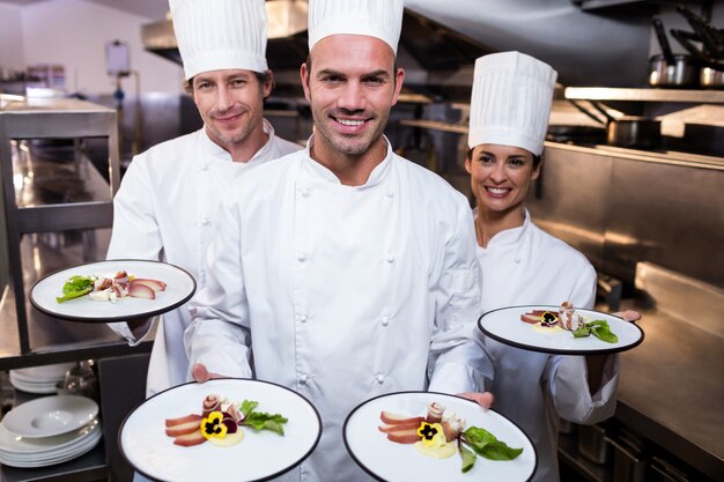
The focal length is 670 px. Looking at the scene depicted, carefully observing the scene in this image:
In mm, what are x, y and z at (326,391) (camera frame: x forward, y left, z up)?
(1533, 81, -346)

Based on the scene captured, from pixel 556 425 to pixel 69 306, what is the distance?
1373 millimetres

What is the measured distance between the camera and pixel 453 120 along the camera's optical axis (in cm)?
452

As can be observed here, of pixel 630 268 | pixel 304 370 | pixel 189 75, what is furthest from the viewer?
pixel 630 268

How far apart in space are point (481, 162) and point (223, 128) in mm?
749

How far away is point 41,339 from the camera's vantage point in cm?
231

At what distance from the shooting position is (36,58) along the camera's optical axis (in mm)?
10086

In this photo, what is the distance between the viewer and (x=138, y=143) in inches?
345

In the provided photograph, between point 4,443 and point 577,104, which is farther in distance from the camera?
point 577,104

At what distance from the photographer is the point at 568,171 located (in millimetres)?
3121

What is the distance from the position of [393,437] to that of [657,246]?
1.90m

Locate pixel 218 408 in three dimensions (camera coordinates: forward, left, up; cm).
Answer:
(119, 26, -30)

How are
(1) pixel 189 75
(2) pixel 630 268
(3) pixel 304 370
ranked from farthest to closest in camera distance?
(2) pixel 630 268 → (1) pixel 189 75 → (3) pixel 304 370

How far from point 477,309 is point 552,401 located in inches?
18.7

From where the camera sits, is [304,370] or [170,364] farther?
[170,364]

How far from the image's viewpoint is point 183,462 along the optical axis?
107cm

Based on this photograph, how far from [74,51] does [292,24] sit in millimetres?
7068

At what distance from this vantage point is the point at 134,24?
10219mm

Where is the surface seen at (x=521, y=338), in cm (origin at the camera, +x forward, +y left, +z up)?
(141, -34, -21)

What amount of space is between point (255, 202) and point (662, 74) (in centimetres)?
183

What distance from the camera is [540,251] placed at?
1879mm

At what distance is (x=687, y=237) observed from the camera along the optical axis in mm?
2525

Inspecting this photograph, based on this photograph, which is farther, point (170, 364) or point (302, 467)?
point (170, 364)
